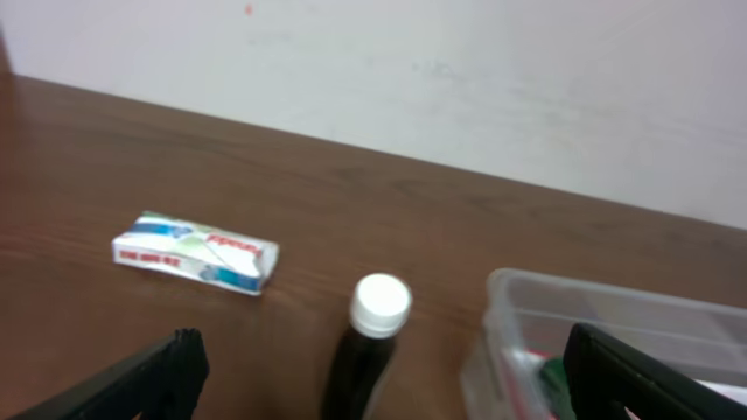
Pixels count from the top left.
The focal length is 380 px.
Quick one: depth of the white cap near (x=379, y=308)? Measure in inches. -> 8
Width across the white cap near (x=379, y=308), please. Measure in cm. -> 3
